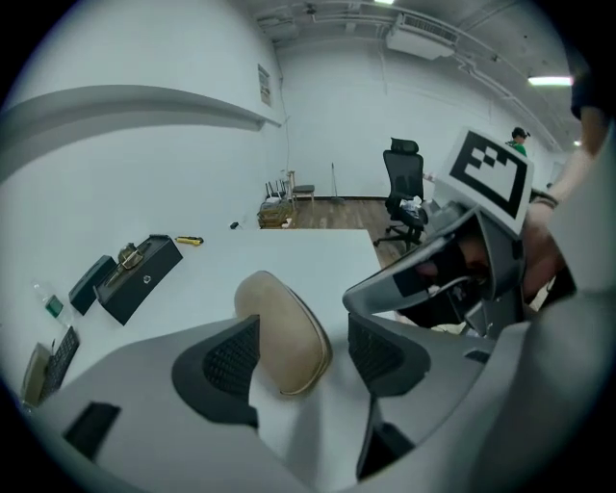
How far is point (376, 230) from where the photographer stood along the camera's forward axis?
1783 millimetres

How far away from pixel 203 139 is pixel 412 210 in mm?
1873

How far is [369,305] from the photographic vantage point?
0.109 meters

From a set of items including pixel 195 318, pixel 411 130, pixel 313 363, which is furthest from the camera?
pixel 411 130

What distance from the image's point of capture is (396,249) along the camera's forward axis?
142.1 centimetres

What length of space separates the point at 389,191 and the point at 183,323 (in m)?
3.165

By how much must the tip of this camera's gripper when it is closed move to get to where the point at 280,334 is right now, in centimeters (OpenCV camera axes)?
(-3.3, 3.4, 1.7)

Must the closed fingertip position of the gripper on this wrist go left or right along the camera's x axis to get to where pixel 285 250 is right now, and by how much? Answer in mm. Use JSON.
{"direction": "left", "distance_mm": 59}

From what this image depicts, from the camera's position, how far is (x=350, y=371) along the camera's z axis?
0.137 metres

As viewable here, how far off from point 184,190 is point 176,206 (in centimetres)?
12.8

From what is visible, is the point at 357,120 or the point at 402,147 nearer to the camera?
the point at 402,147

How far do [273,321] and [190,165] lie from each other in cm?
116.8

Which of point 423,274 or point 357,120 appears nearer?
point 423,274

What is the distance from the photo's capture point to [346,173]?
2435mm

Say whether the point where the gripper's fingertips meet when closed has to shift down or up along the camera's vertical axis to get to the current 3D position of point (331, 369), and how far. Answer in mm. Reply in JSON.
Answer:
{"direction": "down", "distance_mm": 98}

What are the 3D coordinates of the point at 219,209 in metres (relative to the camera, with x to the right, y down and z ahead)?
(-0.748, -0.308, 1.116)

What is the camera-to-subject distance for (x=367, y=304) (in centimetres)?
11.0

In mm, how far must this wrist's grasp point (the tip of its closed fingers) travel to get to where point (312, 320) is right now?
47

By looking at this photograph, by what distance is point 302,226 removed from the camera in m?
1.992

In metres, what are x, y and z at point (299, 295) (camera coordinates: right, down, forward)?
(-0.012, 0.086, 0.238)

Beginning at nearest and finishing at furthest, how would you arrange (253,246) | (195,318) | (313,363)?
(313,363) → (195,318) → (253,246)

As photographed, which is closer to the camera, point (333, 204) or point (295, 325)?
point (295, 325)

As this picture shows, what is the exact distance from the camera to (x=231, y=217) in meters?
1.281

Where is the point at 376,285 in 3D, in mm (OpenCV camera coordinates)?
(53, 31, 101)

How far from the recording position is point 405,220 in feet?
3.692

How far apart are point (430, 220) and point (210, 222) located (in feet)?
4.170

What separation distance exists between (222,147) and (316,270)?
1.423 metres
